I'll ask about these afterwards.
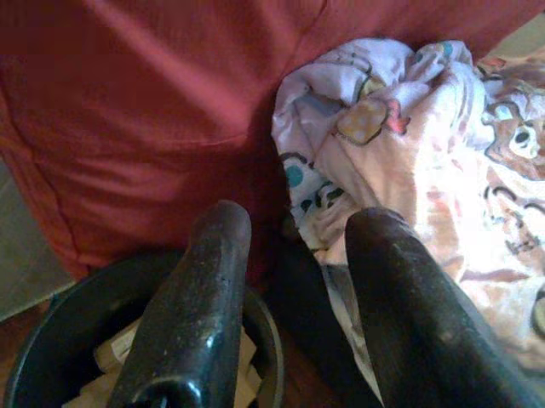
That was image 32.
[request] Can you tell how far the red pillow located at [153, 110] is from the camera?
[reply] 11.9 inches
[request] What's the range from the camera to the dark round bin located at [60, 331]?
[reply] 17.0 inches
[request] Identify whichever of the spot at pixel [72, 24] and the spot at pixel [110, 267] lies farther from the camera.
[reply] the spot at pixel [110, 267]
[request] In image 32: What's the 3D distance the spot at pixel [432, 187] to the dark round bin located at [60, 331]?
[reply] 18.7 inches
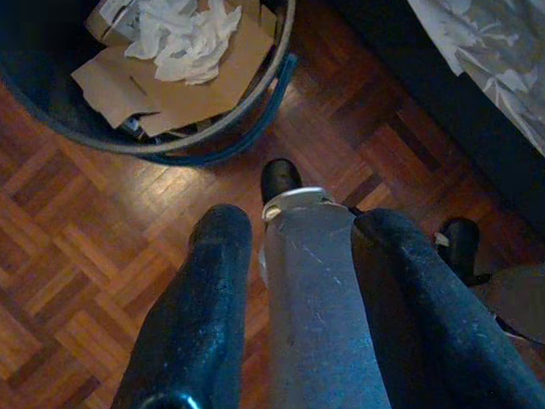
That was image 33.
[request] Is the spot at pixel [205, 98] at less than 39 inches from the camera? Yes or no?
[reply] yes
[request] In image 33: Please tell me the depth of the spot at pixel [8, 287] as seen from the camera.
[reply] 25.2 inches
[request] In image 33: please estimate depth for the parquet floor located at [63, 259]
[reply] 25.0 inches
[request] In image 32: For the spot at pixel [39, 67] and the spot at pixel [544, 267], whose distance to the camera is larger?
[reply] the spot at pixel [544, 267]
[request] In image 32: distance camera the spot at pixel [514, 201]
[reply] 17.2 inches
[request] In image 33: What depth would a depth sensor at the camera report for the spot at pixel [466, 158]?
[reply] 24.7 inches
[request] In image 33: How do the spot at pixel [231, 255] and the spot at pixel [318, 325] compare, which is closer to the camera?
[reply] the spot at pixel [231, 255]
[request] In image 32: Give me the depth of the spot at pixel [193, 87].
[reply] 12.0 inches
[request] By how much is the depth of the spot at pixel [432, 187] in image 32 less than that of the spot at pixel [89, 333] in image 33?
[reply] 11.9 inches
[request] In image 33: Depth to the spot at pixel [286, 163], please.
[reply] 24.2 inches
